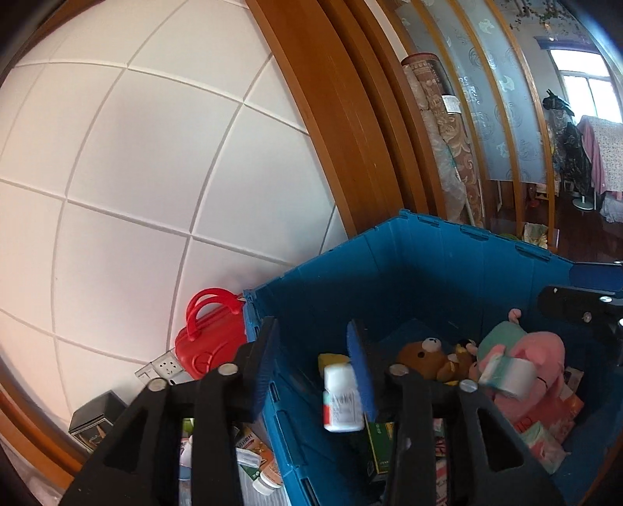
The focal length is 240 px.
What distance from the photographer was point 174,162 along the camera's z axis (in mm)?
525

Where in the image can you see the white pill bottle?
[343,399]

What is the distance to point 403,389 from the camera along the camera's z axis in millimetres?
65

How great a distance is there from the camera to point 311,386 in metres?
0.40

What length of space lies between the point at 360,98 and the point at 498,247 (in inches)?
23.02

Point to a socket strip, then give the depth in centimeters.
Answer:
[164,368], 59.0 centimeters

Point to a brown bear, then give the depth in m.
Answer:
[425, 356], 0.396 m

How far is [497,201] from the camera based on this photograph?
1106 mm

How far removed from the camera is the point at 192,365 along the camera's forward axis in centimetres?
49.3

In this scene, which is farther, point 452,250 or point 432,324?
point 432,324

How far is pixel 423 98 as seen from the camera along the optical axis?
78.3 cm

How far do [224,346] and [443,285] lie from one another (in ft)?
1.69

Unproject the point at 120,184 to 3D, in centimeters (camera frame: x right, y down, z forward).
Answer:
(-50.3, -20.9, 45.8)

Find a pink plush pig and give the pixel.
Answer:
(549, 352)

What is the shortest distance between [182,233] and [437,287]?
65.0 centimetres

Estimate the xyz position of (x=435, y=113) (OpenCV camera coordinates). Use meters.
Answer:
(0.560, -0.676, 0.813)

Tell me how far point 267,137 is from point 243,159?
0.10 metres

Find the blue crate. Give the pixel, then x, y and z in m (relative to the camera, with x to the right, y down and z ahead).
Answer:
(448, 265), at (0.273, 0.003, 0.420)

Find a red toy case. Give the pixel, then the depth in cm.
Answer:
(206, 343), 50.7 cm

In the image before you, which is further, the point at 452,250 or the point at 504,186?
the point at 504,186

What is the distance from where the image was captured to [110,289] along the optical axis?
489 mm

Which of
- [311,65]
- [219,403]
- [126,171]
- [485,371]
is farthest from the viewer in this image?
[311,65]

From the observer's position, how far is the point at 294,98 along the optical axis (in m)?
0.58
